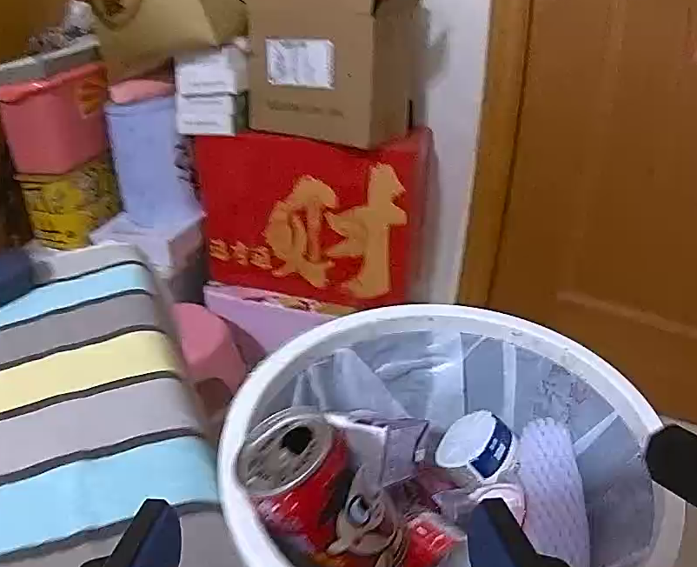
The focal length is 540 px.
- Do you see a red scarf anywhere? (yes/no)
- No.
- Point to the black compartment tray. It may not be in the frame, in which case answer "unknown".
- unknown
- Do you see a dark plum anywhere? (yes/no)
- No.
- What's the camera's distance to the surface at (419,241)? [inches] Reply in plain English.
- The camera is 38.6 inches from the surface at (419,241).
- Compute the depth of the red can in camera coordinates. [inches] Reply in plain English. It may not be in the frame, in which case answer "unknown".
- Approximately 7.7 inches.
